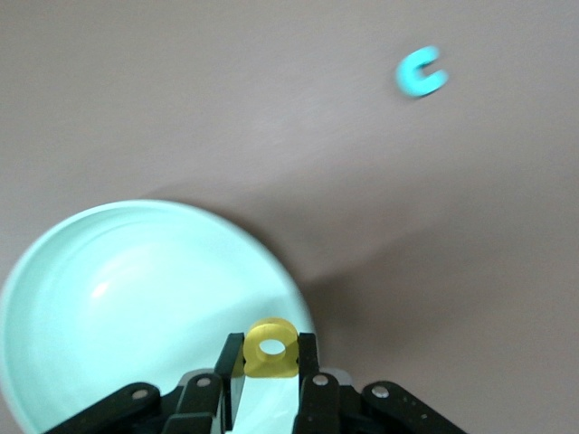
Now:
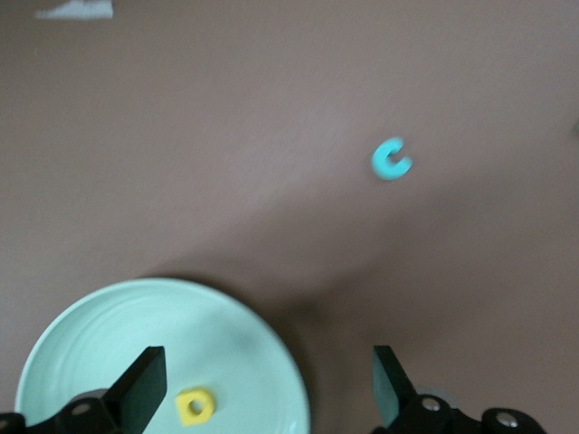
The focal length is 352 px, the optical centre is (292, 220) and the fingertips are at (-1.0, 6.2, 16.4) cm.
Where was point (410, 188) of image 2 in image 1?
[442, 109]
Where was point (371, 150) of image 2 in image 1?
[397, 61]
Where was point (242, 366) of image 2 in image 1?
[244, 308]
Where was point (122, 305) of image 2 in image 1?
[114, 229]
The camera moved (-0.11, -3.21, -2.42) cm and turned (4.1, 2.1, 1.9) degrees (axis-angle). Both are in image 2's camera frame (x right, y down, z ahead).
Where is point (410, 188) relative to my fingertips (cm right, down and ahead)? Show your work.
Match in image 1: (442, 109)
Lens distortion: small
Without the rotation = (442, 109) rotated by (-4.1, -2.1, -1.9) degrees = (421, 133)
Shift in y = 133 - 188 = -55 px
Pixels from centre = 133 - 220 = -87 px
Depth = (focal length · move down - pixels from centre · move ahead) / shift = (352 · (-3.21) - (-87) · (-2.42)) / (-55) = (-1129.92 - 210.54) / (-55) = -1340.46 / (-55) = 24.4 cm
Right of the camera = (x - centre x) · depth / focal length = (410 - 292) · 24.4 / 352 = 8.2 cm
Down from the camera = (y - centre y) · depth / focal length = (188 - 220) · 24.4 / 352 = -2.2 cm
From the fingertips = (right, down, depth) - fingertips = (8.2, -2.2, 24.4) - (-1.0, 6.2, 16.4) = (9.2, -8.4, 8.0) cm
Between the fingers? no
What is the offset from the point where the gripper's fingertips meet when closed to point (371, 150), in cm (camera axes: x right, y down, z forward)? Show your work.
Match in image 1: (397, 61)
Lens distortion: small
Without the rotation = (397, 61) rotated by (-4.1, -2.1, -1.9) degrees = (376, 89)
Shift in y = 89 - 150 = -61 px
Pixels from centre = 89 - 220 = -131 px
Depth = (focal length · move down - pixels from centre · move ahead) / shift = (352 · (-3.21) - (-131) · (-2.42)) / (-61) = (-1129.92 - 317.02) / (-61) = -1446.94 / (-61) = 23.7 cm
Right of the camera = (x - centre x) · depth / focal length = (371 - 292) · 23.7 / 352 = 5.3 cm
Down from the camera = (y - centre y) · depth / focal length = (150 - 220) · 23.7 / 352 = -4.7 cm
From the fingertips = (right, down, depth) - fingertips = (5.3, -4.7, 23.7) - (-1.0, 6.2, 16.4) = (6.3, -10.9, 7.3) cm
Between the fingers? no
